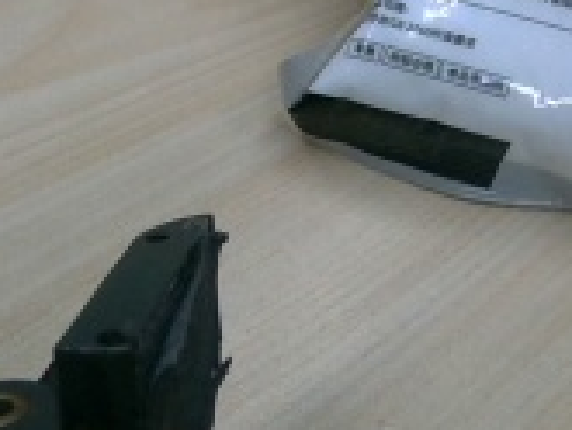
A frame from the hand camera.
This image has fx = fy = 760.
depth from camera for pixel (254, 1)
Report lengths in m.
The distance between the lens and pixel (254, 1) is 0.209 m.
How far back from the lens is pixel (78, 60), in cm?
Pixel (78, 60) has a depth from the camera of 18.7 cm.
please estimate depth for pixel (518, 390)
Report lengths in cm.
Pixel (518, 390) lies at roughly 14.8 cm from the camera.
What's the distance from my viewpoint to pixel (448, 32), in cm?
From where the picture was taken, pixel (448, 32) is about 16.7 cm away.
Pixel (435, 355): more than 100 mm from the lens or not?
Yes.
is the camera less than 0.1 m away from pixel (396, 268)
No.
